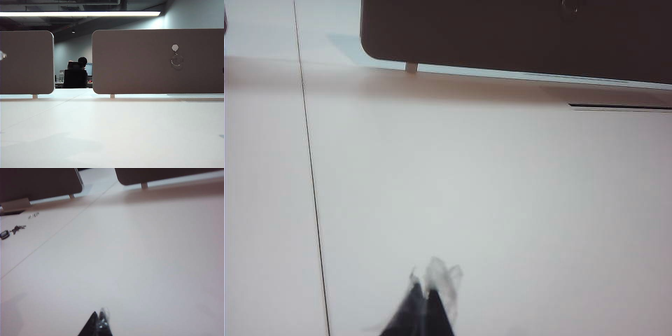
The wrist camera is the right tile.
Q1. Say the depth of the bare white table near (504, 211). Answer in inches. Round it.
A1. 14 in or so.

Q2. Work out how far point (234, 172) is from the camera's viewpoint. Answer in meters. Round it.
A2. Roughly 0.31 m.

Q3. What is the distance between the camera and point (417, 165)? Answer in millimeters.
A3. Looks like 391 mm.

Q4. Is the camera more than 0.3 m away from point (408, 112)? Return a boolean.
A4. True

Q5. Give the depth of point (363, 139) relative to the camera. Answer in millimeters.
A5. 409 mm from the camera.

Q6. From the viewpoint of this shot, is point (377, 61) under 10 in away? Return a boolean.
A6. False

